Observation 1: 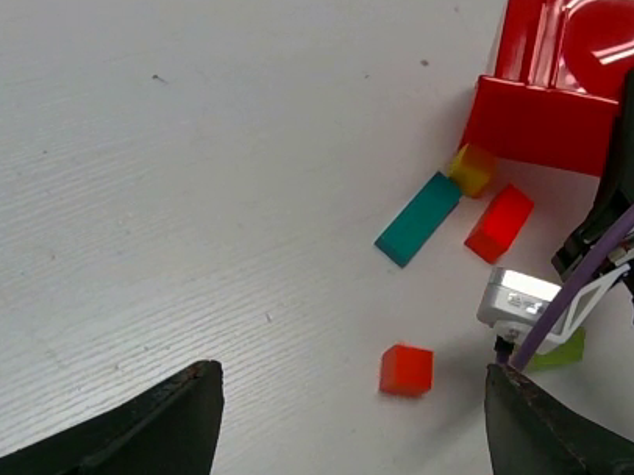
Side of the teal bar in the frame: right.
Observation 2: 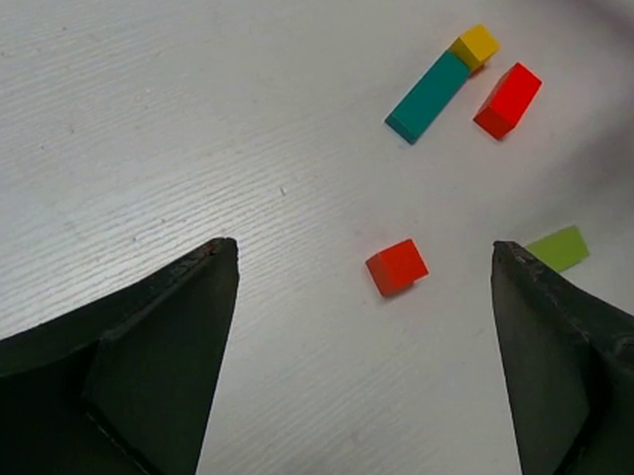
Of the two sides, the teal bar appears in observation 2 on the right.
